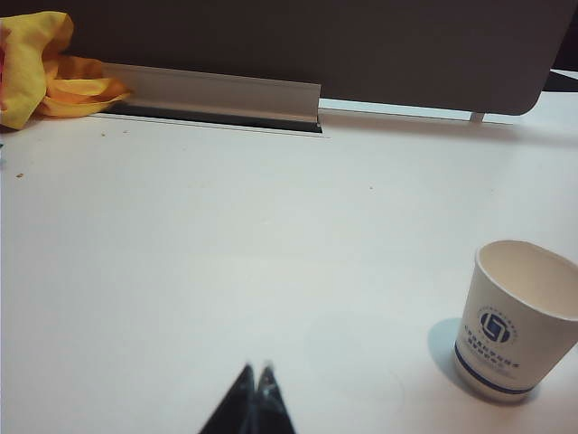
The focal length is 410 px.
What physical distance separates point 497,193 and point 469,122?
314mm

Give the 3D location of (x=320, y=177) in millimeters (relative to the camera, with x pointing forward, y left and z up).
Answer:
(523, -30, 52)

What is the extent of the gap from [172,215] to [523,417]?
0.334 meters

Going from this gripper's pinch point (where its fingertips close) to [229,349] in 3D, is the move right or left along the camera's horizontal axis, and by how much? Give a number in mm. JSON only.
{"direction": "left", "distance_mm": 36}

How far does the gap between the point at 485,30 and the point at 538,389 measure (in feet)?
2.055

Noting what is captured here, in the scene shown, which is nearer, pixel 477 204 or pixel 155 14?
pixel 477 204

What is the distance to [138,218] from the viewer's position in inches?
15.82

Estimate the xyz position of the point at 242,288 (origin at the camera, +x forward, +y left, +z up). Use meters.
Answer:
(0.331, 0.044, -0.057)

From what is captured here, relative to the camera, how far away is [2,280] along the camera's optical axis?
31.2 cm

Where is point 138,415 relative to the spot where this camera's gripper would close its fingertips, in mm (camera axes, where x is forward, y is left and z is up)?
(139, 80, -74)

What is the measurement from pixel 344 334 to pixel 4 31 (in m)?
0.577

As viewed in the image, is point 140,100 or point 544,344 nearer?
point 544,344

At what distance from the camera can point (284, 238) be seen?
1.308 feet

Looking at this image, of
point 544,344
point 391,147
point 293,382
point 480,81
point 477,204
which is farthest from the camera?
point 480,81

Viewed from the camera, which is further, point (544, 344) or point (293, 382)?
point (293, 382)

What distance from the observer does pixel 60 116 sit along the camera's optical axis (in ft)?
1.949

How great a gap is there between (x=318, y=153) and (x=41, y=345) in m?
0.418

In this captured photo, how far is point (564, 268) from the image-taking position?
26.4 centimetres

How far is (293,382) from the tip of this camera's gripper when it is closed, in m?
0.181

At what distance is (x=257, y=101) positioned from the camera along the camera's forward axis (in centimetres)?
71.4

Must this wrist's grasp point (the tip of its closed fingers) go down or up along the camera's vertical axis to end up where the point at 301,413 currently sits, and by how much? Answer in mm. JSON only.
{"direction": "down", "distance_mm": 78}

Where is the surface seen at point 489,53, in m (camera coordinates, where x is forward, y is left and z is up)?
(0.724, -0.339, 0.289)

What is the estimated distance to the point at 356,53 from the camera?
2.336ft

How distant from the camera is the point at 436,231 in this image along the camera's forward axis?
0.440 metres

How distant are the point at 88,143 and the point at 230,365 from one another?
1.321ft

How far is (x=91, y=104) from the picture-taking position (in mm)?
623

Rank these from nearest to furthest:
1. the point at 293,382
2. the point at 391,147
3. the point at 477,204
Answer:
the point at 293,382
the point at 477,204
the point at 391,147
